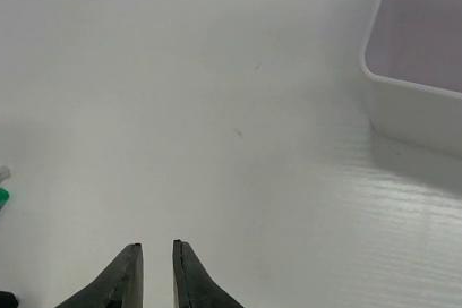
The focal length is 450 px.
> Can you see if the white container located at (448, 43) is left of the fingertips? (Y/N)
N
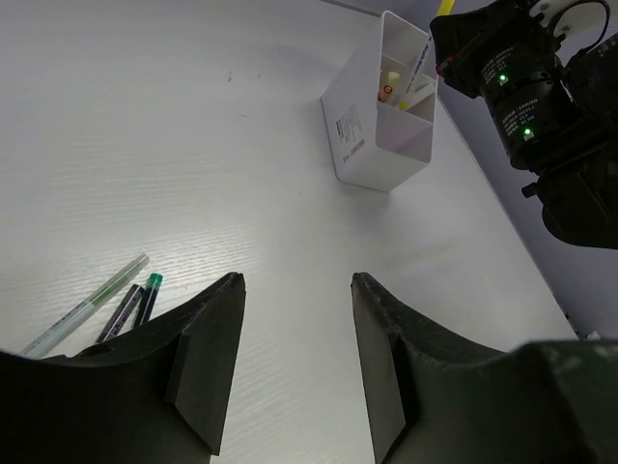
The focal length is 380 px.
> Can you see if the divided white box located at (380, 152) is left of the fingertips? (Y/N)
N
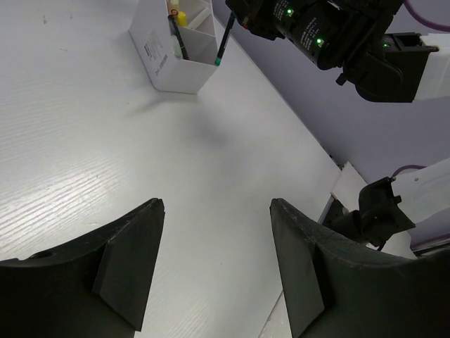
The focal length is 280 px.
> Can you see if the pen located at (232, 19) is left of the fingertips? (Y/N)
N
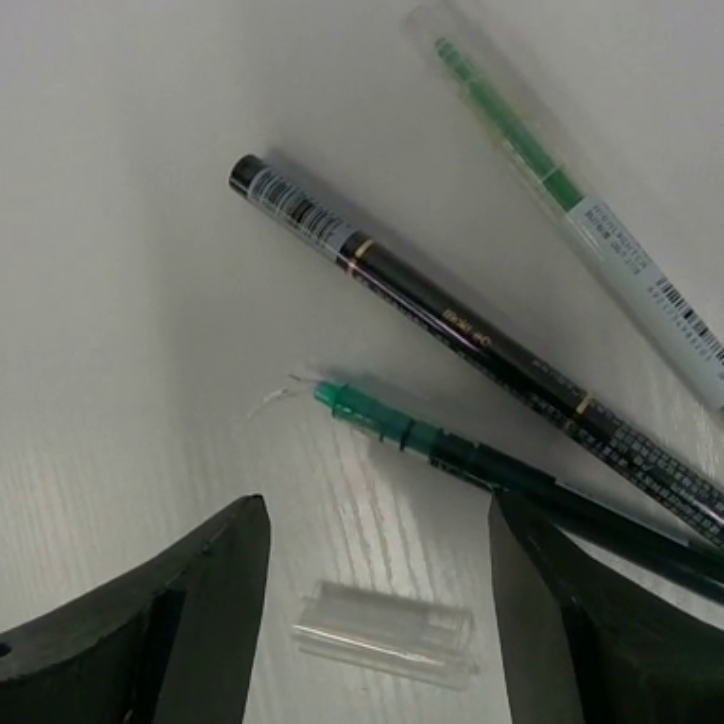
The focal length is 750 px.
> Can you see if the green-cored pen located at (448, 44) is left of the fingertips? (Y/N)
N
